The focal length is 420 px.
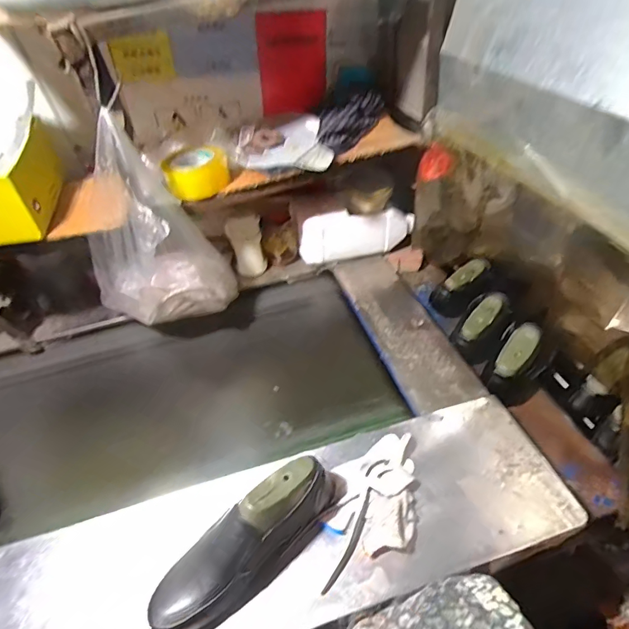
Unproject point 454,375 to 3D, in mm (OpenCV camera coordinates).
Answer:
(254, 111, 751)

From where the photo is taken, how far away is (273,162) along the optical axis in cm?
85.5

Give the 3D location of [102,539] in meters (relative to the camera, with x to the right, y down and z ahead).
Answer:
(-0.301, 0.320, 0.588)

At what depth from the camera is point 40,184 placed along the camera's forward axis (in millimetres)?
765

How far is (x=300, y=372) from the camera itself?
0.792 m

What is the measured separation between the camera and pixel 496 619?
0.452 meters

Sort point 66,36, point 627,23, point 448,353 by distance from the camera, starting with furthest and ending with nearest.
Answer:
1. point 448,353
2. point 66,36
3. point 627,23

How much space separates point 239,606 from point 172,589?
8.4 cm

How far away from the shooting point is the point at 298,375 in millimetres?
790

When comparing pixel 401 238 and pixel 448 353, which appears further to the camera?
pixel 401 238

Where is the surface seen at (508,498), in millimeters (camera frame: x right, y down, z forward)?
(273, 258, 577)

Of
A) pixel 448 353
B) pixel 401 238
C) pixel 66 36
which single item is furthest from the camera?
pixel 401 238

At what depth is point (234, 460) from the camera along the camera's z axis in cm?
70.3

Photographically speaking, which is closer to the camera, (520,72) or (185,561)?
(185,561)

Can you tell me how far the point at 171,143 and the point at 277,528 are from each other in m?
0.772

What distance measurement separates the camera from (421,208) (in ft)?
3.287

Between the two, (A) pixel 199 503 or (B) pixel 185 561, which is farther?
(A) pixel 199 503

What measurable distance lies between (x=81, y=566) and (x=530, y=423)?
2.431 feet

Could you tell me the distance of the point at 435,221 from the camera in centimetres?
101.9

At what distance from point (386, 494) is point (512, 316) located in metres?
0.479

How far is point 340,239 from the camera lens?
100.8cm

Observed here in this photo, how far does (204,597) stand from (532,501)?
446mm

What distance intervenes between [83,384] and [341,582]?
66.4cm
